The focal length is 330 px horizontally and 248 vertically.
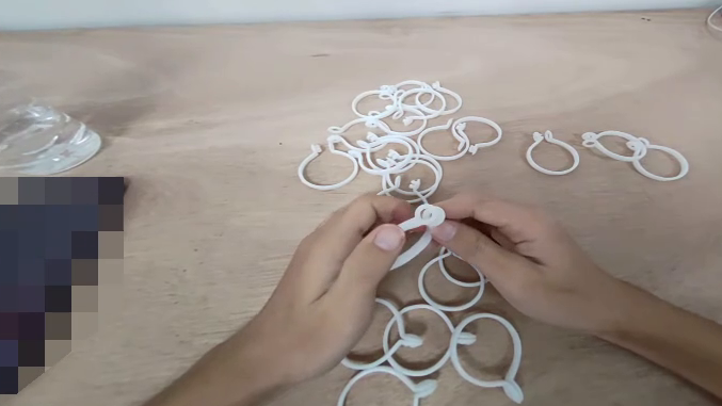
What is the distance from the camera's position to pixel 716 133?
0.803 ft

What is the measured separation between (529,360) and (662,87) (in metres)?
0.366

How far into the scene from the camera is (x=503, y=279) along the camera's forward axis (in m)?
0.178

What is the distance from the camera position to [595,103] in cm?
27.9

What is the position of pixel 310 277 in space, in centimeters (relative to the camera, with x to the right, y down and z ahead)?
(-2.2, 4.6, 19.4)

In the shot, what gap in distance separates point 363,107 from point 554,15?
341mm

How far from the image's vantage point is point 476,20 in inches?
14.12

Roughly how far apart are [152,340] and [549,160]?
31.5cm

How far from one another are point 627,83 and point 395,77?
10.40 inches

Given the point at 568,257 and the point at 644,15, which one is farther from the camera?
the point at 644,15

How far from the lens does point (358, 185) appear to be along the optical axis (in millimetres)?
285

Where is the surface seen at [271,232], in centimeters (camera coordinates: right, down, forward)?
(-6.1, 2.4, 28.2)

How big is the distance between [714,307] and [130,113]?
0.528m

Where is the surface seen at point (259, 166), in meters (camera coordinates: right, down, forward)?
(-0.084, -0.045, 0.312)

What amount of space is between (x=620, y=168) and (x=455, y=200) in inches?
7.35

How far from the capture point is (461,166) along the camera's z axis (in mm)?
276

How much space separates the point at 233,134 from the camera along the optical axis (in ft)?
1.092

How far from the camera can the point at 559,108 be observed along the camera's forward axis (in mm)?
282

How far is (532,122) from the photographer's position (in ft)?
0.914
